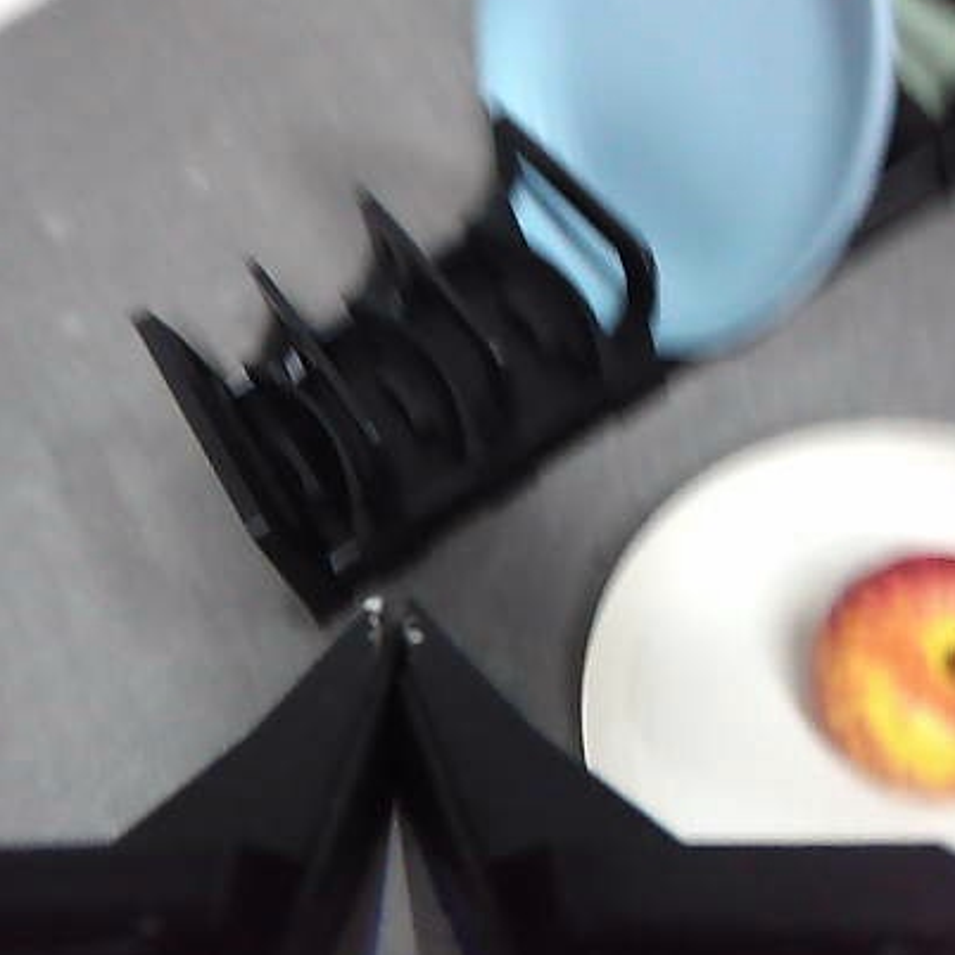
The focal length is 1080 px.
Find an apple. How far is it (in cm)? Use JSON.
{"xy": [949, 680], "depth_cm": 30.0}
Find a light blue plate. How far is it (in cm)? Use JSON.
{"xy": [685, 15], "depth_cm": 39.6}
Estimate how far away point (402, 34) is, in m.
0.603
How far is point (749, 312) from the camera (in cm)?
38.4
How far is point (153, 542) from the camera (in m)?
0.468
